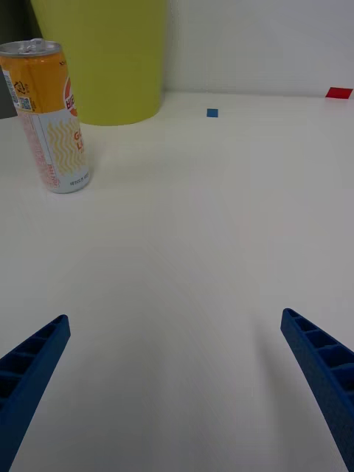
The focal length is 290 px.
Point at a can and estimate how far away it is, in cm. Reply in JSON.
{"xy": [54, 119], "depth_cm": 25.8}
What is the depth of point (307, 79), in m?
0.549
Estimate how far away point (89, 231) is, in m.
0.272
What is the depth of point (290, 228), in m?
0.280
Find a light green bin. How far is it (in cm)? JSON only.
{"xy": [110, 55], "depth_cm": 37.9}
